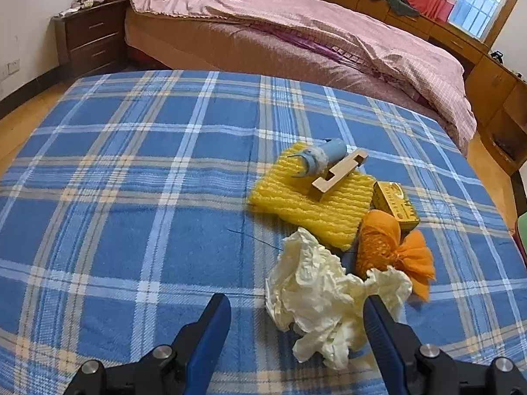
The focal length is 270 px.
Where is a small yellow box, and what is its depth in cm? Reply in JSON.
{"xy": [394, 203], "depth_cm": 19.8}
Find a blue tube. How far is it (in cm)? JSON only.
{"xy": [323, 153], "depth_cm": 18.3}
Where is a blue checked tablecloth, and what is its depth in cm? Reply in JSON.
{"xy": [129, 203], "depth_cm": 15.5}
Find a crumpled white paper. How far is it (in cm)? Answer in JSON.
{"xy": [325, 303], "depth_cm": 11.3}
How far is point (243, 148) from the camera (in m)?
0.212
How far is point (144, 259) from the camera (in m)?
0.138
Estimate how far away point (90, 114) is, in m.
0.194
